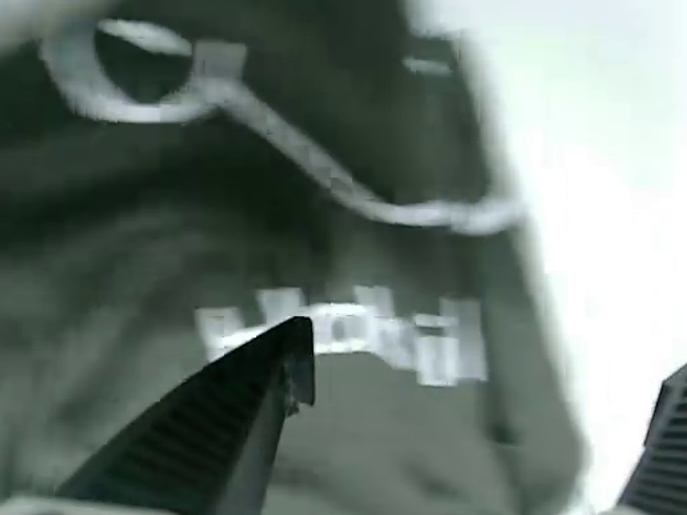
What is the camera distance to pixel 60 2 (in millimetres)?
115

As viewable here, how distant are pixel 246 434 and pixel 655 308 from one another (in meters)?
0.11

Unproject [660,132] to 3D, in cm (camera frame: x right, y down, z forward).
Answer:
(7.0, -2.7, 13.6)

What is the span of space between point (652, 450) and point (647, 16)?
0.09m

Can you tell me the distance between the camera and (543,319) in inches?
6.12

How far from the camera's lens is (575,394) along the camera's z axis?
0.546 feet

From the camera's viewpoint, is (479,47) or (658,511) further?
(479,47)

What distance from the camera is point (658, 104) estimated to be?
0.13m

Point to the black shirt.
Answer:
(239, 239)

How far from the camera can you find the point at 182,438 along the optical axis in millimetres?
93

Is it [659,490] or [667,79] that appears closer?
[659,490]

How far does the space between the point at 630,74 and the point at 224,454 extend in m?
0.11

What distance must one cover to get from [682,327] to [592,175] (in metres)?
0.05

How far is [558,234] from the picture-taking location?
14.6 centimetres

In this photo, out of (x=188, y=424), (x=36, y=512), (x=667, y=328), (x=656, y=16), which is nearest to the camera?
(x=36, y=512)

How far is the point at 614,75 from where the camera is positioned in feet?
0.43

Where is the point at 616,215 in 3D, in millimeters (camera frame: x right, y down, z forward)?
(64, -10, 145)

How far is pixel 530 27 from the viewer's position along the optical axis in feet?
0.41
